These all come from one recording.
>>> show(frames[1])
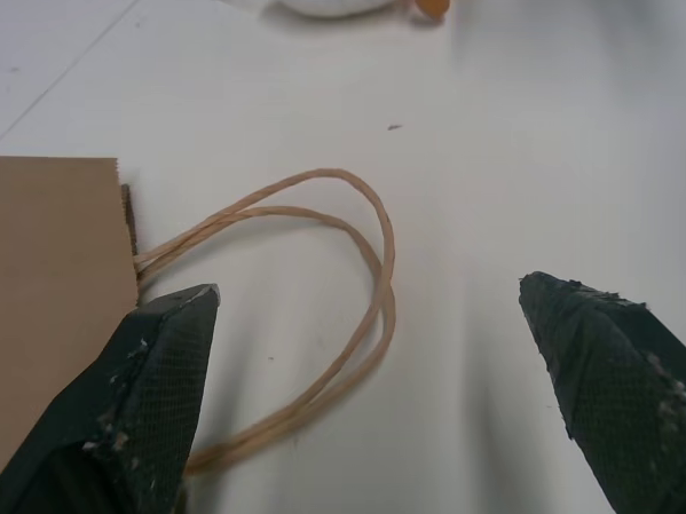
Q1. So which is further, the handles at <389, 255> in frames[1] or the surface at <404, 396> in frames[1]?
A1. handles at <389, 255> in frames[1]

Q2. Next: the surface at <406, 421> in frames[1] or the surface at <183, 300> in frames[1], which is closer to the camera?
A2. surface at <183, 300> in frames[1]

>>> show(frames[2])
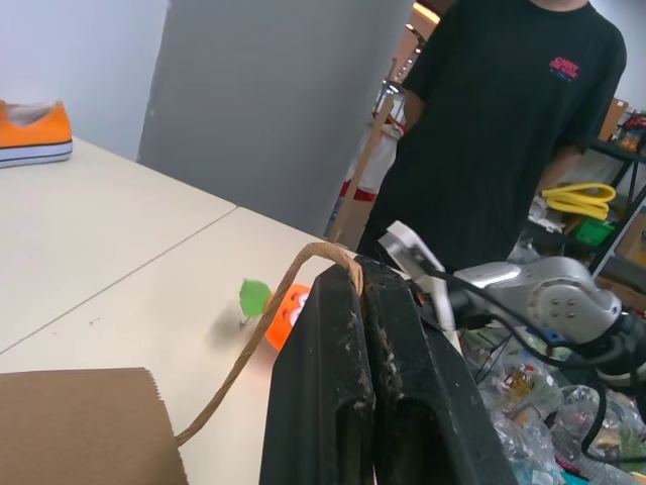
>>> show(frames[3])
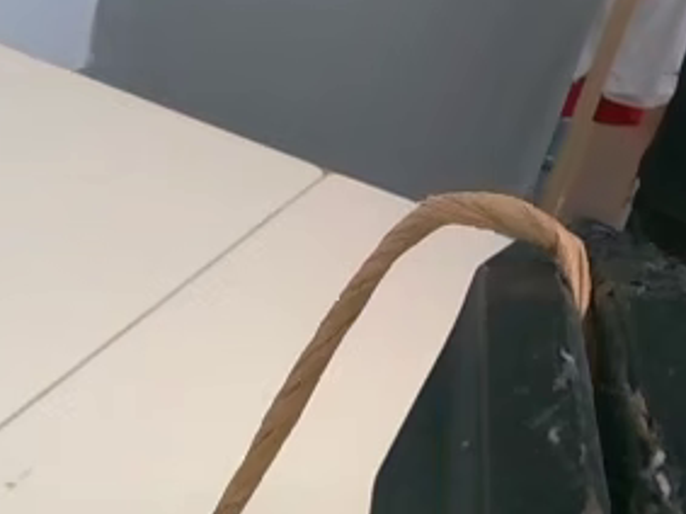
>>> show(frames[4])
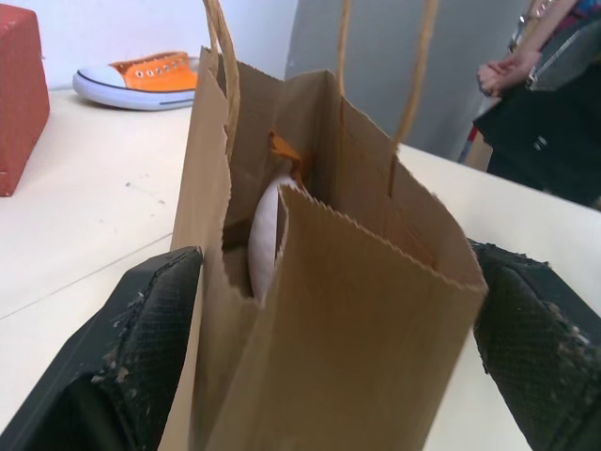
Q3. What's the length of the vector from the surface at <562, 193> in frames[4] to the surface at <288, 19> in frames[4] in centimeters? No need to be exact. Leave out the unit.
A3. 77

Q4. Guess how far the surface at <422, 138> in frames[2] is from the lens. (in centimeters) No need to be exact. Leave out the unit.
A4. 90

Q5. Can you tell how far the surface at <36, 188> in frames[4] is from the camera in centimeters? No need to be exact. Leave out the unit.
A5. 32

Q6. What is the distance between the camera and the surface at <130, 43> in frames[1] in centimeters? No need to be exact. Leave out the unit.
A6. 29

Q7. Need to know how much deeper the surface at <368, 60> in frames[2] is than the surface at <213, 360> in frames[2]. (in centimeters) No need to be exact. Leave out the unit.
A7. 61

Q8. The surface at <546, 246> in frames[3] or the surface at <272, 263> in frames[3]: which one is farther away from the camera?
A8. surface at <272, 263> in frames[3]

